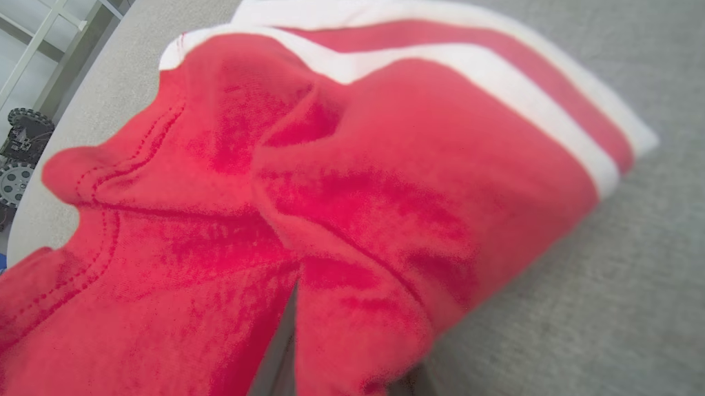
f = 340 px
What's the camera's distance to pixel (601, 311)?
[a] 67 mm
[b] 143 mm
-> [a] 67 mm
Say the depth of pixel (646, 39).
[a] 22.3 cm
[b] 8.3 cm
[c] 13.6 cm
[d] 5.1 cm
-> [b] 8.3 cm
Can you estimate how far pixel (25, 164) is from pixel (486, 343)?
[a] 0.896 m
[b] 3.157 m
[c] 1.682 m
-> [c] 1.682 m
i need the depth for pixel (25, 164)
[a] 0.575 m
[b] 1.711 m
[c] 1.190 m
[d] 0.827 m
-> [c] 1.190 m
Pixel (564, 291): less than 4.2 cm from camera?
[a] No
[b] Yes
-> [a] No
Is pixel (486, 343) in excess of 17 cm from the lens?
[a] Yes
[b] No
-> [b] No
